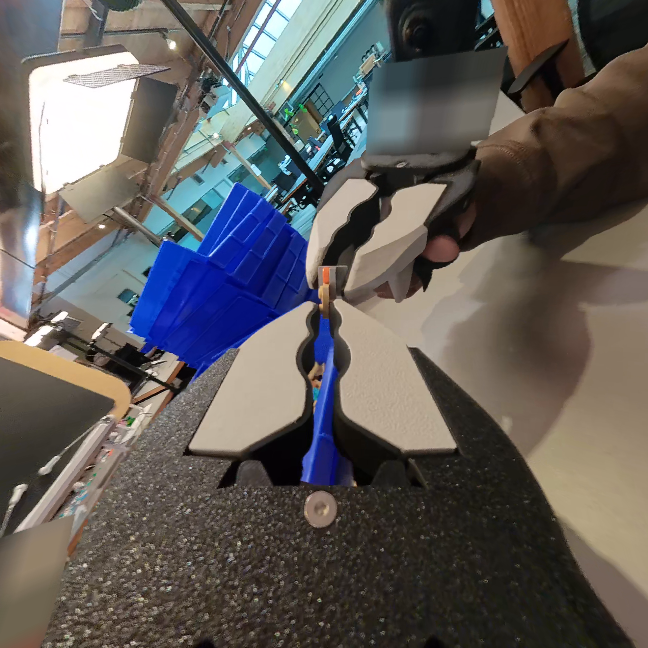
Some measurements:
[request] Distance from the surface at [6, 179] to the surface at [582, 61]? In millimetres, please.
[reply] The distance is about 4325 millimetres.
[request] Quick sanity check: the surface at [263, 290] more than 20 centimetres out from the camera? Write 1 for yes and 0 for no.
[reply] 1
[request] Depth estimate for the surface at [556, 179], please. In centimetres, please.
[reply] Somewhere near 23.1 centimetres.
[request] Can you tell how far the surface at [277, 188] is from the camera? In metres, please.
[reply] 4.855 metres from the camera.
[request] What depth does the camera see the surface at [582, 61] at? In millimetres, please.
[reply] It's about 1073 millimetres away.
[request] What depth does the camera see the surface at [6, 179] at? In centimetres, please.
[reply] I'd estimate 258.6 centimetres.
